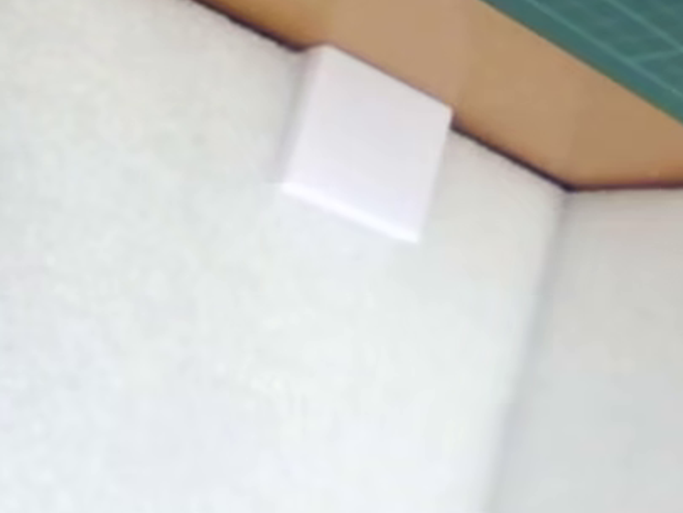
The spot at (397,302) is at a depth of 57cm.
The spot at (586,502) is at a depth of 57cm.
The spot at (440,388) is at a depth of 59cm.
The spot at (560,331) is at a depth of 60cm.
